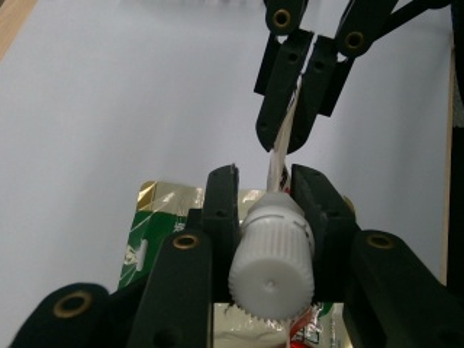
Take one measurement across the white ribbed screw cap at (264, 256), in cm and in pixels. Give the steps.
Physical span: about 1.8 cm
Endpoints: (235, 256), (311, 256)
Span in the image = 311 - 235 = 76 px
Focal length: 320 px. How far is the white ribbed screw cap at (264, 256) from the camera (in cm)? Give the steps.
Distance from the camera = focal length * physical span / span in the image = 320 * 1.8 / 76 = 7.6 cm
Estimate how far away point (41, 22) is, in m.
0.400
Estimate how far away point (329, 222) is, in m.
0.076
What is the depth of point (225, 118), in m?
0.301
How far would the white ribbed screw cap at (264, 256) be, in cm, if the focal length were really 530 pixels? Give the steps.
Distance from the camera = focal length * physical span / span in the image = 530 * 1.8 / 76 = 12.6 cm
